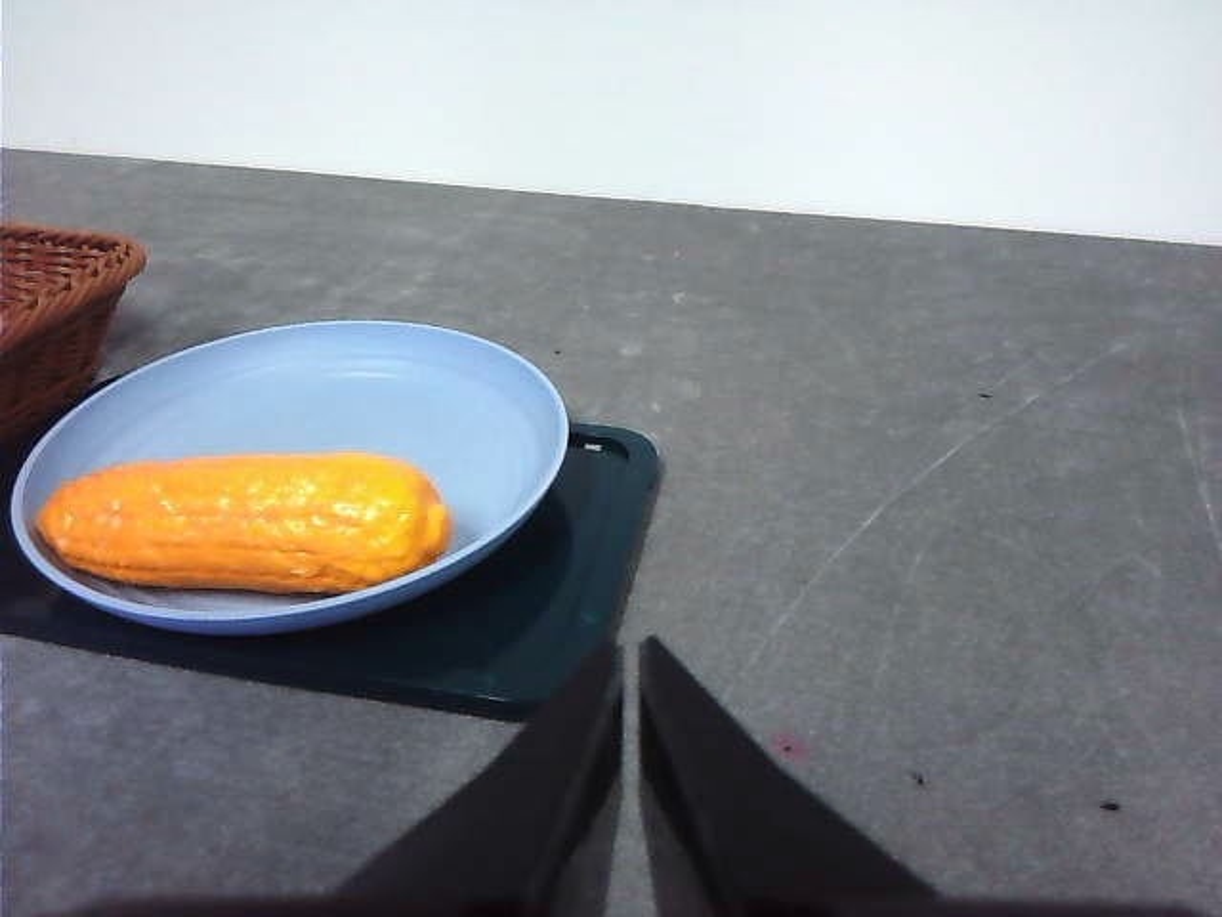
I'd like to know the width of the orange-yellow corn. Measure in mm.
In reality, the orange-yellow corn is 45 millimeters wide.
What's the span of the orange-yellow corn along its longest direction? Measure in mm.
The maximum extent of the orange-yellow corn is roughly 138 millimeters.
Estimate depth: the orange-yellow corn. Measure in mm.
Seen from the camera, the orange-yellow corn lies at a depth of 278 millimeters.
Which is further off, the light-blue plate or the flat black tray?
In this photo, of the light-blue plate and the flat black tray, the more distant one is the light-blue plate.
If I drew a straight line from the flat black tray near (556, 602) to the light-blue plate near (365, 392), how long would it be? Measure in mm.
The distance separating the flat black tray and the light-blue plate is roughly 166 millimeters.
